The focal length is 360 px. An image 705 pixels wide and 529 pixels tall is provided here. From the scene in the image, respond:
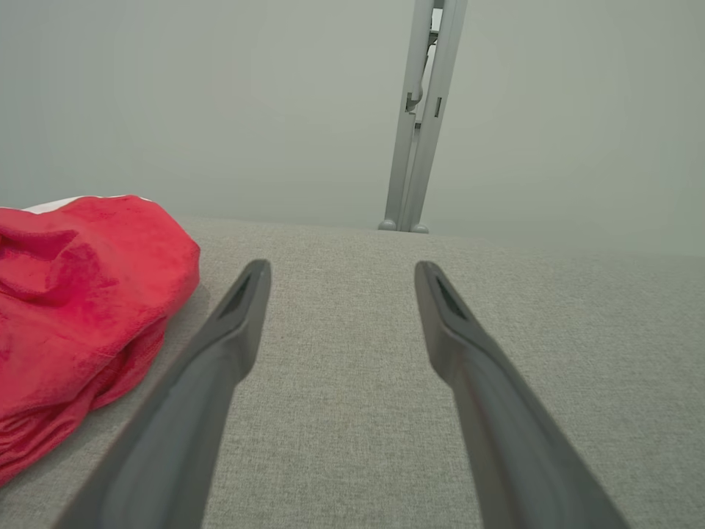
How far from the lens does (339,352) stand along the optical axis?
0.908ft

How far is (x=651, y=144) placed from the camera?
721mm

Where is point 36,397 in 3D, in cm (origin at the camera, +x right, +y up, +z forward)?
(-16.5, -7.0, 17.5)

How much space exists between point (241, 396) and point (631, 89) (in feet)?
2.75

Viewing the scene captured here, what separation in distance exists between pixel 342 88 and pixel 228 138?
0.24 meters

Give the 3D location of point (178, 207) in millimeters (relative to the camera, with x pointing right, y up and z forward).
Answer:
(-387, 127, 773)

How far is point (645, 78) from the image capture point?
25.75 inches

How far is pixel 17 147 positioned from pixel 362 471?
3.074ft

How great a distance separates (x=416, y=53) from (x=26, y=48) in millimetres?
721

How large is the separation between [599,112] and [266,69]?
631mm

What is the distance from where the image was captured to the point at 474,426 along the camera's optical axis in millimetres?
68

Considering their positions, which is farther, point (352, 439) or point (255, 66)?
point (255, 66)

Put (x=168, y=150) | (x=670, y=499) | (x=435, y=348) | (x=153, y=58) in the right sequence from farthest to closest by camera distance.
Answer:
1. (x=168, y=150)
2. (x=153, y=58)
3. (x=670, y=499)
4. (x=435, y=348)

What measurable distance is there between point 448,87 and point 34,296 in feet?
2.21

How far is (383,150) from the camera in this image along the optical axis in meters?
0.72

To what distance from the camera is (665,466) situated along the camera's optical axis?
0.745 ft

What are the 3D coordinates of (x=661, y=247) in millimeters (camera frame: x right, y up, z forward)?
(723, 39, 854)

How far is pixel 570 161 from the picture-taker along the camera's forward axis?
2.412ft

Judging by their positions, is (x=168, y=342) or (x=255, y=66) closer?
(x=168, y=342)

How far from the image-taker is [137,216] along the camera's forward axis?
290mm

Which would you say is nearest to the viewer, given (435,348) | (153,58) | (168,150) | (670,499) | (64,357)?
(435,348)

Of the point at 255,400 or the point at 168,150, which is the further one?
the point at 168,150

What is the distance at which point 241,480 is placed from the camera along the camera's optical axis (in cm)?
19.7
